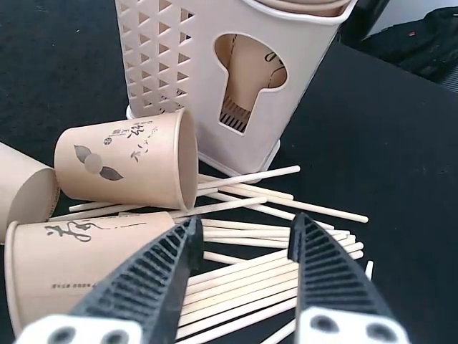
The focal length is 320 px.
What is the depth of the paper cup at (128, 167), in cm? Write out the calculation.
Actual size: about 9.2 cm
Opposite edges: (57, 178), (197, 157)
Apparent size = sqrt((197 - 57)^2 + (178 - 157)^2) = 142 px
Distance = focal length * actual size / apparent size = 320 * 9.2 / 142 = 20.7 cm
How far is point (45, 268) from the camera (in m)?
0.17
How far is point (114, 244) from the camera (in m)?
0.18
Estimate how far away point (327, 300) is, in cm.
8.7
